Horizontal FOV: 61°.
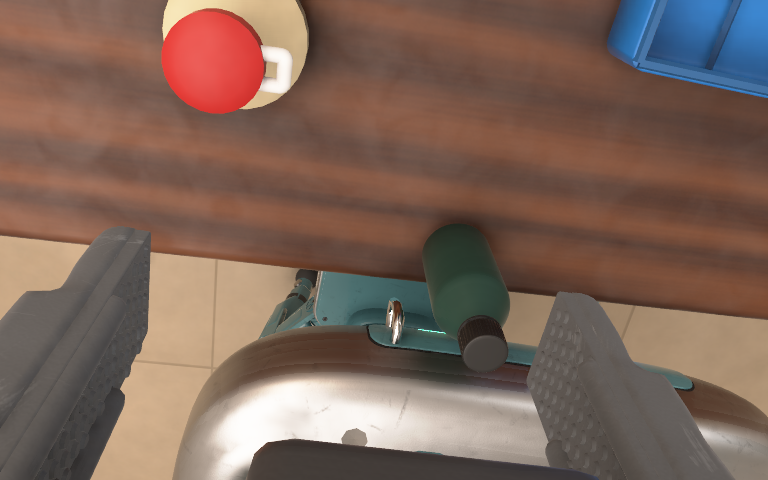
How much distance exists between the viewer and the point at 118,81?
1.419ft

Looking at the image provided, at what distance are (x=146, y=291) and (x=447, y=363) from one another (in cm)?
32.6

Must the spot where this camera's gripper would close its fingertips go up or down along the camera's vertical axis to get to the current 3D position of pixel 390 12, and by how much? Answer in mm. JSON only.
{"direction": "up", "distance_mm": 164}

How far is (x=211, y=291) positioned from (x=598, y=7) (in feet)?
3.591

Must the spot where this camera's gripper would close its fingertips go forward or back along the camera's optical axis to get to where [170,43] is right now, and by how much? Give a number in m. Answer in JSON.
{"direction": "forward", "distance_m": 0.170}

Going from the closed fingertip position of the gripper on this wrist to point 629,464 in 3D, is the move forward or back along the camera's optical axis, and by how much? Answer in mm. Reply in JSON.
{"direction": "back", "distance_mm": 48}

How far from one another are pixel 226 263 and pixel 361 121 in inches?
37.13

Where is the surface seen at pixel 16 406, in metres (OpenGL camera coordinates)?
(-0.052, -0.024, -0.093)

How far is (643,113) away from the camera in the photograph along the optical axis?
1.502ft

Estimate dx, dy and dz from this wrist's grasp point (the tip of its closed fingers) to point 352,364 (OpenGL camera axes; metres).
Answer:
(-0.013, -0.066, -0.278)

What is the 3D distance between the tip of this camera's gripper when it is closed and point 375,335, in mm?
311

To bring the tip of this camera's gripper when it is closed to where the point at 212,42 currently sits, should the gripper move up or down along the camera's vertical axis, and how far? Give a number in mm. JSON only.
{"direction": "up", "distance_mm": 116}

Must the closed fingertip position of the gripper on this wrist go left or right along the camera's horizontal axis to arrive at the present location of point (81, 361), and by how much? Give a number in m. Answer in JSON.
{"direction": "left", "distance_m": 0.041}

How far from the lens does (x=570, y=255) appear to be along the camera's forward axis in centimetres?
50.7

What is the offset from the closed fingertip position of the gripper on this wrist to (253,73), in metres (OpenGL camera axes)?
(-0.060, 0.103, -0.178)

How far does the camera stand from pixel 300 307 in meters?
1.163

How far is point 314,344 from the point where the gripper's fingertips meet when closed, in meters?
0.303

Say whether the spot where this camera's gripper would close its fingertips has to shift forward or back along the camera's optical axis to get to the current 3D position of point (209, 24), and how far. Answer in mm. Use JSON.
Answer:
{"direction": "forward", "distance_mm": 166}

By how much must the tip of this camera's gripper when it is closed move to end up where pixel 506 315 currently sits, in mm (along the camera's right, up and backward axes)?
(87, -32, -264)

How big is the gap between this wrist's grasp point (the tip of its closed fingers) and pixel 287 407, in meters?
0.288
